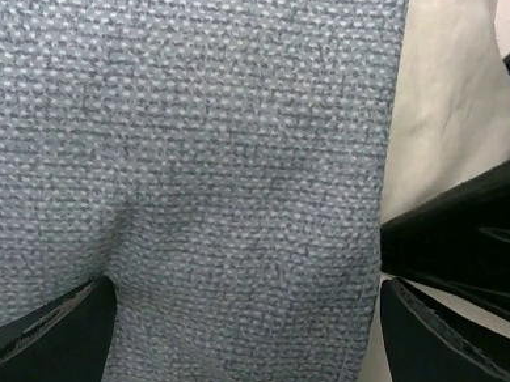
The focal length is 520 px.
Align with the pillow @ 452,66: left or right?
right
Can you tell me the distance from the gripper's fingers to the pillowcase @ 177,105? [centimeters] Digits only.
5.7
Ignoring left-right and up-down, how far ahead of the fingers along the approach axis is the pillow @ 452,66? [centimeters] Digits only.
3.9
